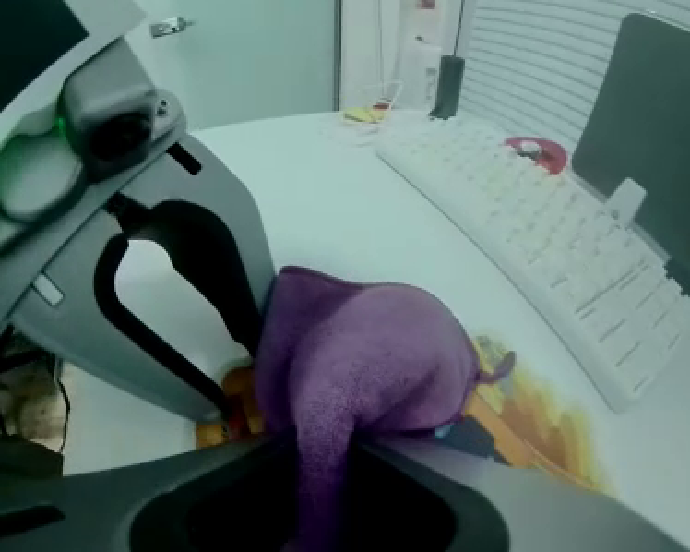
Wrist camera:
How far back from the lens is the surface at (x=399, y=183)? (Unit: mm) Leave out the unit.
300
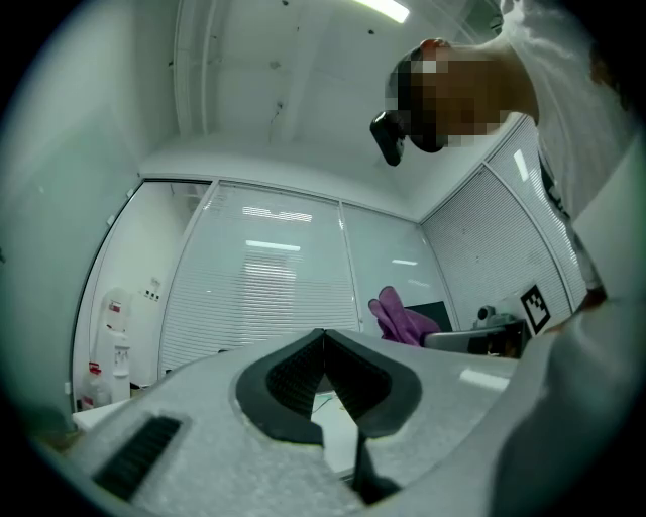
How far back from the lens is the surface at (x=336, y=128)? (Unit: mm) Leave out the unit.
1967
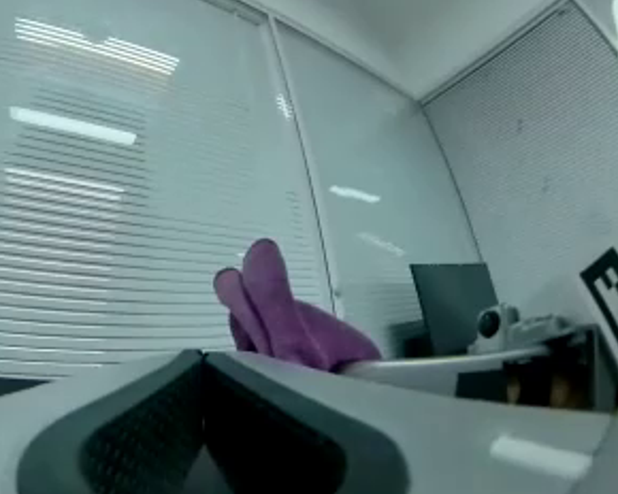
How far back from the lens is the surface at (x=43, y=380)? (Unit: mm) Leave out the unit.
396
